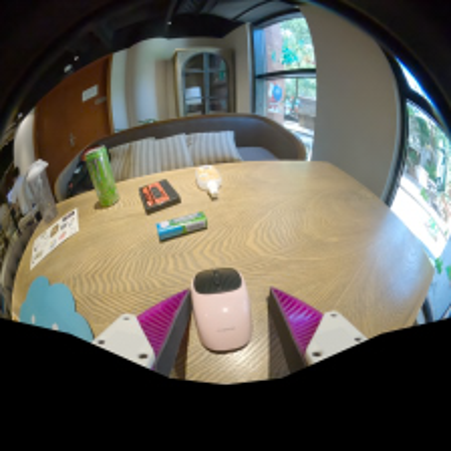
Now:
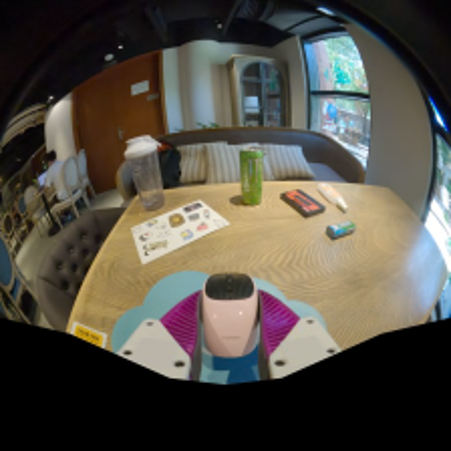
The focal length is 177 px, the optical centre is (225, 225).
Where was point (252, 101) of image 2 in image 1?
[194, 92]
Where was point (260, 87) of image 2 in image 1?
[202, 77]
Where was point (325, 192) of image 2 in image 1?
[198, 177]
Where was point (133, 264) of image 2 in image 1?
[27, 271]
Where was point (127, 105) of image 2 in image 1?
[78, 112]
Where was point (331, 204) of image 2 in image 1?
[201, 191]
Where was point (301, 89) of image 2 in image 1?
[245, 74]
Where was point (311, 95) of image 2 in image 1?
[256, 79]
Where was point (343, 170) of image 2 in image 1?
[280, 149]
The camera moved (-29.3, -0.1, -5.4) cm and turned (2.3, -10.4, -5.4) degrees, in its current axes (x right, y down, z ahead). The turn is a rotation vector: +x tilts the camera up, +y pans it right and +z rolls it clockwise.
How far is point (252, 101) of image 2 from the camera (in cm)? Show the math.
In image 1: (194, 92)
Lens distortion: too large to triangulate
Estimated depth ≈ 203.7 cm
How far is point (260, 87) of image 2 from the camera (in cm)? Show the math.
In image 1: (202, 77)
Lens distortion: too large to triangulate
Estimated depth ≈ 187.9 cm
